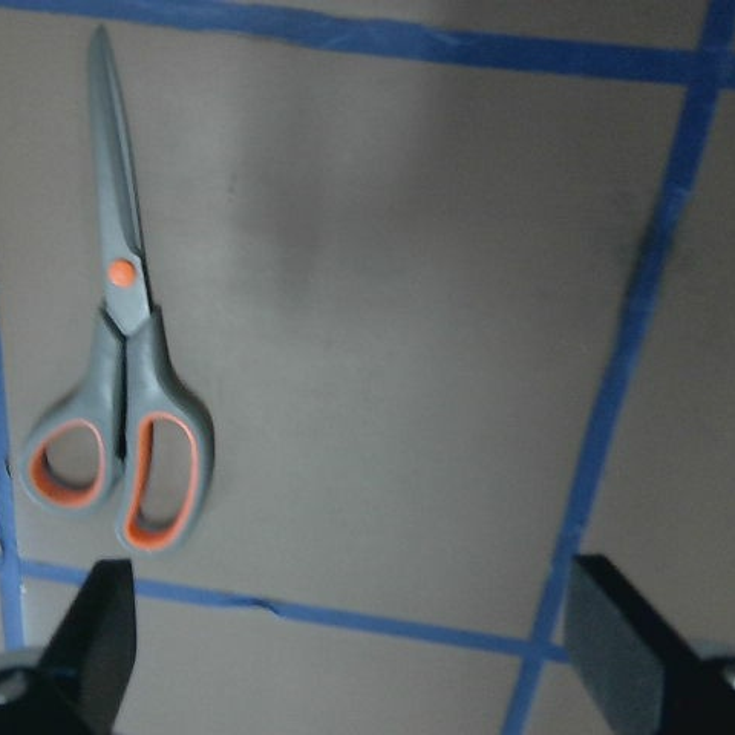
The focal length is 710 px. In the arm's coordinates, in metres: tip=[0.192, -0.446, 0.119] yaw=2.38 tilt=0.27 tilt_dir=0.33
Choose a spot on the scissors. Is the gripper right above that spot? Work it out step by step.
Scissors: pixel (130, 391)
Going straight down, the gripper lands at: (361, 404)
Error right in the image ≈ -0.093 m
Error up in the image ≈ 0.006 m
Image right, in the arm's axes = (cos(yaw), sin(yaw)) = (cos(2.38), sin(2.38)) = (-0.724, 0.690)
Image up, in the arm's axes = (-sin(yaw), cos(yaw)) = (-0.690, -0.724)
Move = error right × image right + error up × image up = -0.093 × (-0.724, 0.690) + 0.006 × (-0.690, -0.724) = (0.063, -0.069) m
Target = tip + move = (0.192, -0.446) + (0.063, -0.069) = (0.255, -0.515) m
Distance to move = √(0.063² + (-0.069)²) = 0.093 m
Lined up (within 0.02 m)? 0.093 ≥ 0.02, so no
